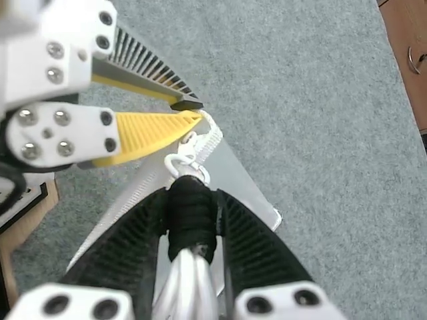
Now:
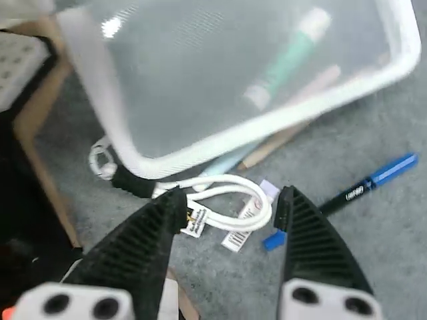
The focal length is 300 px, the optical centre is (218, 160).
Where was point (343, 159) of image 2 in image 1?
hidden
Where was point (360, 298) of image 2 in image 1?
on the gripper
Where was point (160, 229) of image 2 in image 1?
on the gripper
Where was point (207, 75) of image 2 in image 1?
hidden
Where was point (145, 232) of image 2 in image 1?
on the gripper
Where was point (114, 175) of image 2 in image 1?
hidden
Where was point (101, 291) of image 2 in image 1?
on the gripper
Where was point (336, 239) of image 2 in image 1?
on the gripper
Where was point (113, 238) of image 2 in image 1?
on the gripper
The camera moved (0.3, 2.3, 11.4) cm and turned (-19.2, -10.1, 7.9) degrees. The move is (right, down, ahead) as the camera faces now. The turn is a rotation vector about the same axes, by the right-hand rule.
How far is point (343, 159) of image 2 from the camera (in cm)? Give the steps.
In image 1: hidden, so can't triangulate
Depth ≈ 24.2 cm
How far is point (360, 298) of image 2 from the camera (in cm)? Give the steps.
In image 1: it moves with the camera, so can't triangulate
Depth ≈ 7.3 cm
